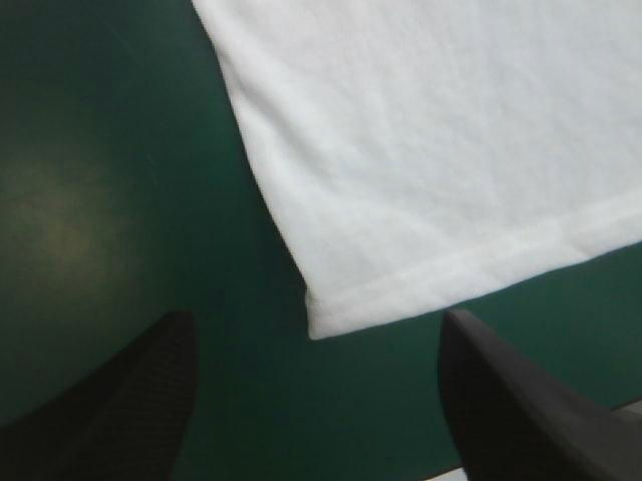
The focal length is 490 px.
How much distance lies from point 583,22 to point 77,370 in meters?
0.231

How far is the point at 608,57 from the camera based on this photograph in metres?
0.188

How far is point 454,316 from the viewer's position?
0.112 meters

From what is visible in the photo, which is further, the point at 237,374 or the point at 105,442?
the point at 237,374

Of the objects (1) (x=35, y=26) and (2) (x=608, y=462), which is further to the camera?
(1) (x=35, y=26)

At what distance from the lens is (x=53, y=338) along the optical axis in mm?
189

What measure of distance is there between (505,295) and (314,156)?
0.098 m

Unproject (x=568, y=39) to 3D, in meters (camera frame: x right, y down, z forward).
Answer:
(0.093, -0.065, 0.185)

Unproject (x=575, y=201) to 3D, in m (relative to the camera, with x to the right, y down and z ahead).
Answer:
(0.103, -0.006, 0.200)

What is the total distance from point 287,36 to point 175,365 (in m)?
0.119

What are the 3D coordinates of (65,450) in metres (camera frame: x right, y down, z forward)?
(-0.032, 0.030, 0.064)

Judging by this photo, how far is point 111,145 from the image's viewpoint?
17.7 cm

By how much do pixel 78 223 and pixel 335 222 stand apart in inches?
3.70

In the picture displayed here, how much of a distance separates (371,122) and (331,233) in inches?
1.75

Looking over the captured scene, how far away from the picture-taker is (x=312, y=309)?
196mm

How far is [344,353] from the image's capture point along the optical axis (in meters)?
0.203

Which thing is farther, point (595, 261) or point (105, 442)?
point (595, 261)

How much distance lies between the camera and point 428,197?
0.192m

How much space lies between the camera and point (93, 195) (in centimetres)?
18.0

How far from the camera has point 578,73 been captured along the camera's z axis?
0.188 meters

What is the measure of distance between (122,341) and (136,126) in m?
0.082
